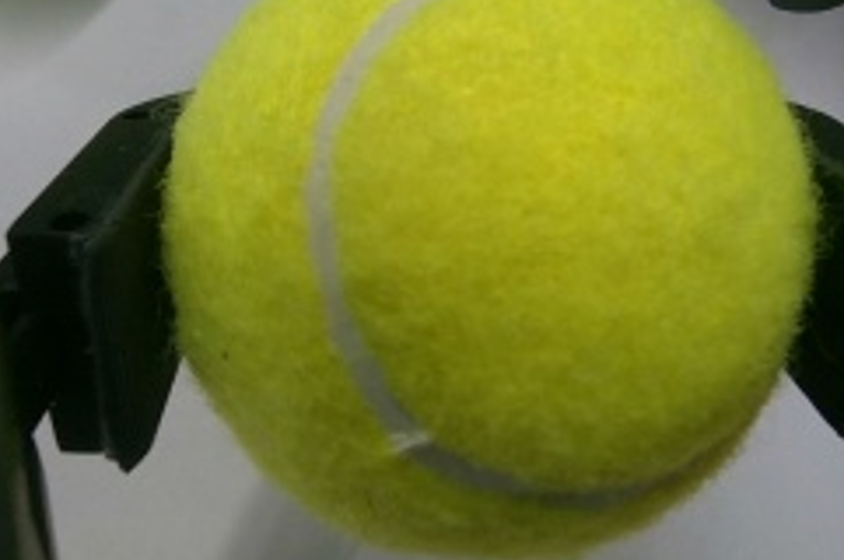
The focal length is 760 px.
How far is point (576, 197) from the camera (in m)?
0.065
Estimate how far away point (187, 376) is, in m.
0.157
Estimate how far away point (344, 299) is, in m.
0.068
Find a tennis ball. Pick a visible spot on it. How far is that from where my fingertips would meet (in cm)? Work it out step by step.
Where the fingertips would meet: at (446, 177), depth ≈ 10.8 cm
Tennis ball: at (488, 194), depth ≈ 6.5 cm
Forward = object depth - fingertip depth = 6.5 - 10.8 = -4.3 cm
Right of the fingertips ≈ 0.2 cm
Down from the fingertips ≈ 0.3 cm
Distance = √(forward² + right² + down²) = √((-4.3)² + 0.2² + 0.3²) = 4.3 cm
